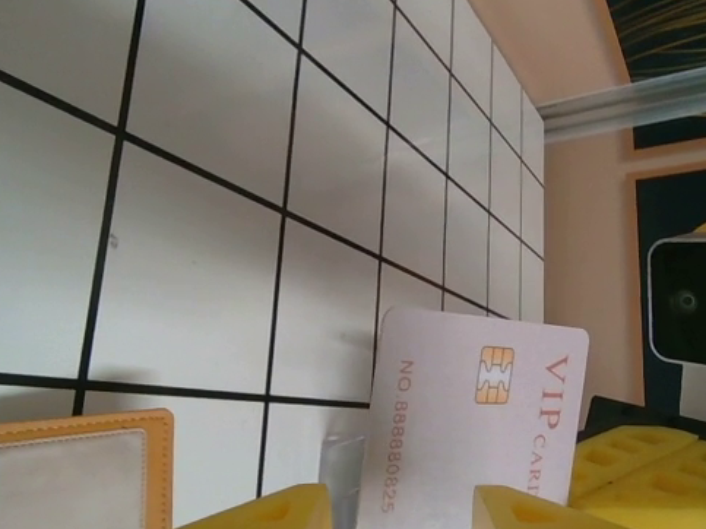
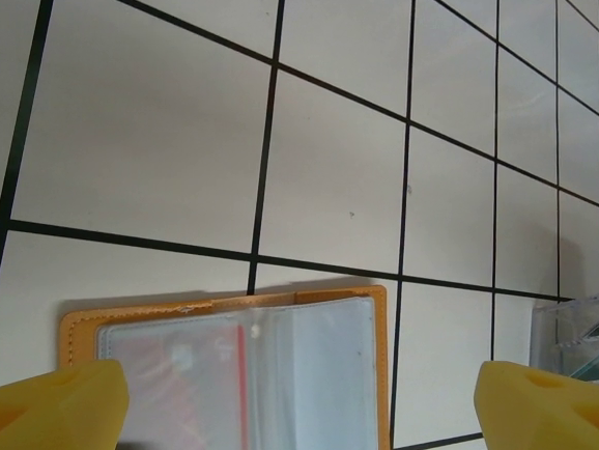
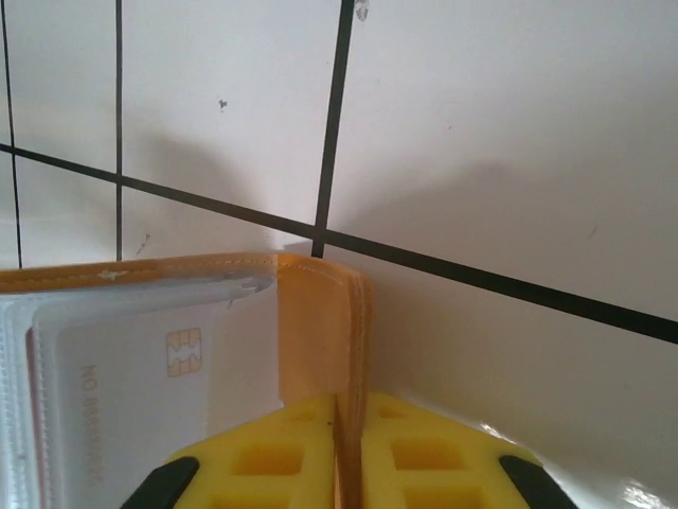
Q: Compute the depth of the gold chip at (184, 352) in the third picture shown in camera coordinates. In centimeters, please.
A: 10.5 cm, roughly.
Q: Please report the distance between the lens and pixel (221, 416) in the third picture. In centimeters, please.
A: 11.9 cm, roughly.
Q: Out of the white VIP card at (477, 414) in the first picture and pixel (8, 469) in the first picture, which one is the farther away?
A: Farther: pixel (8, 469) in the first picture
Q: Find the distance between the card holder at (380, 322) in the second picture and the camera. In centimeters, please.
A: Looks like 22.7 cm.
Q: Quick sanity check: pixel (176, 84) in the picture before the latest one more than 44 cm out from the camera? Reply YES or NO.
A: NO
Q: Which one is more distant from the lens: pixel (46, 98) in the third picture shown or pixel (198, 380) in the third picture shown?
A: Looks like pixel (46, 98) in the third picture shown.
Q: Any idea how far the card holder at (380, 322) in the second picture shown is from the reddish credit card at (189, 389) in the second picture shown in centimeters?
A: Close to 11.0 cm.
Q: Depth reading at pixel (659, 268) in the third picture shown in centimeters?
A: Maybe 7.4 cm.
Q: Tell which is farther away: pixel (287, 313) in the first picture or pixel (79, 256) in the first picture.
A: Pixel (287, 313) in the first picture, by depth.
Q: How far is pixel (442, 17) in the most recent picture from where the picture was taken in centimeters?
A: 8.8 cm or so.
